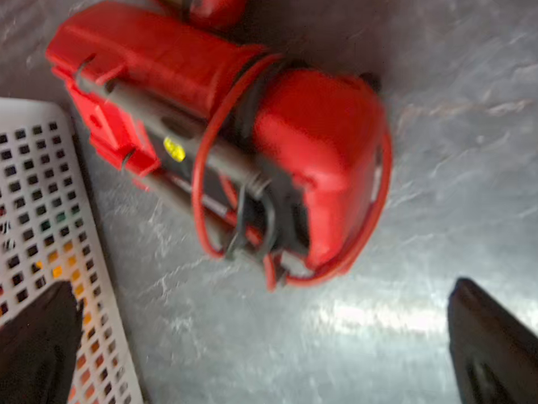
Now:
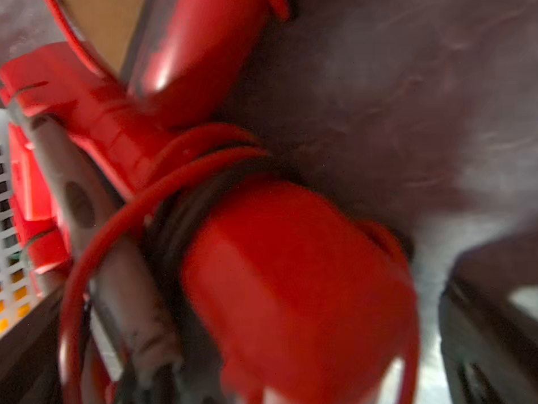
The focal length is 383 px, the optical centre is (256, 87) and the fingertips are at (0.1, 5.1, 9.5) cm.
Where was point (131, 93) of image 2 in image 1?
[193, 11]
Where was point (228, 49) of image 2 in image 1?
out of view
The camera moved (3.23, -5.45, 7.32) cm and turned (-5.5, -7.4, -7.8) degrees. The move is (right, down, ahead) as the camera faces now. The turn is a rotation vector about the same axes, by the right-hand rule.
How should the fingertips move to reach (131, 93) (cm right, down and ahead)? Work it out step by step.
Match in image 1: (193, 11)
Lens distortion: small
With the camera's turn undone = (193, 11) rotated by (5.5, 7.4, 7.8) degrees = (255, -32)
Shift in y = -32 - 93 = -125 px
Pixels from centre = -32 - 87 = -119 px
Depth = (focal length * move down - pixels from centre * move ahead) / shift = (383 * (-5.45) - (-119) * 7.32) / (-125) = (-2087.35 - (-871.08)) / (-125) = -1216.27 / (-125) = 9.7 cm
Right of the camera = (x - centre x) * depth / focal length = (131 - 256) * 9.7 / 383 = -3.2 cm
Down from the camera = (y - centre y) * depth / focal length = (93 - 87) * 9.7 / 383 = 0.2 cm
Offset = (right, down, depth) - fingertips = (-3.2, 0.2, 9.7) - (0.1, 5.1, 9.5) = (-3.3, -4.9, 0.2) cm
Between the fingers? no
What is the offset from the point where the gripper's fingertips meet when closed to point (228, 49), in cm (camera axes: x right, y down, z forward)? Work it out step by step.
Match in image 1: out of view, so can't triangulate
Estimated depth: about 9.8 cm
Right of the camera = (x - centre x) * depth / focal length = (228 - 256) * 9.8 / 383 = -0.7 cm
Down from the camera = (y - centre y) * depth / focal length = (49 - 87) * 9.8 / 383 = -1.0 cm
Offset = (right, down, depth) - fingertips = (-0.7, -1.0, 9.8) - (0.1, 5.1, 9.5) = (-0.8, -6.1, 0.3) cm
Between the fingers? no
